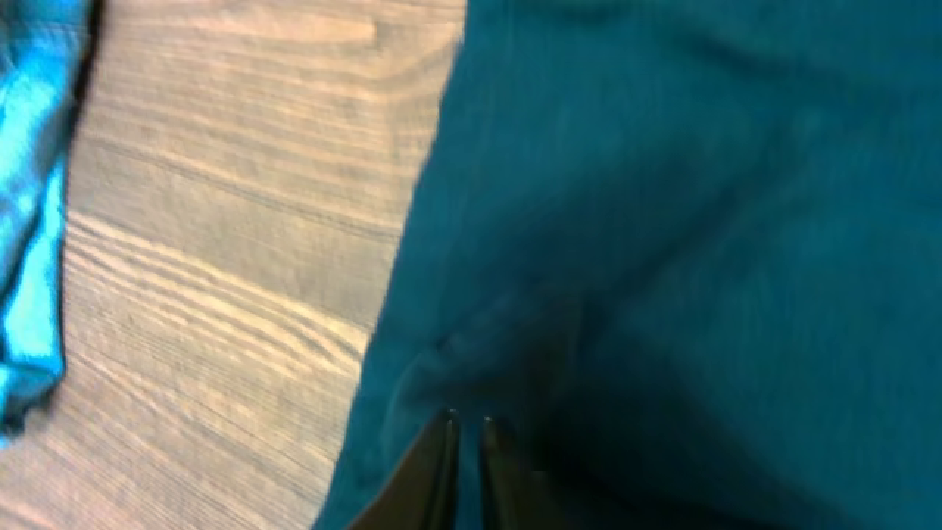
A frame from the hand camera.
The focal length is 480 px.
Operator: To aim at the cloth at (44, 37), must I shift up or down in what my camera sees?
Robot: up
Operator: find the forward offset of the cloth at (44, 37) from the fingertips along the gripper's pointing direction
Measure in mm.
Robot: ~180 mm
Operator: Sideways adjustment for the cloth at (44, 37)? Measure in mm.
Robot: 204 mm left
